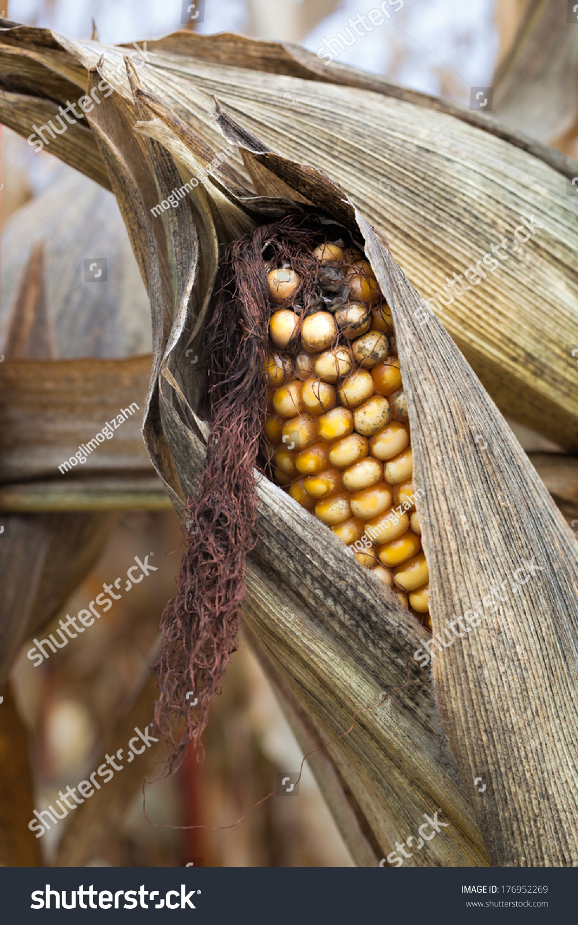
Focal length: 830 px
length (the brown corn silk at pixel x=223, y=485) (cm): 11.8
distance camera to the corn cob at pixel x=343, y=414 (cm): 18.6
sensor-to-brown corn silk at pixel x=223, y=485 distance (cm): 17.7
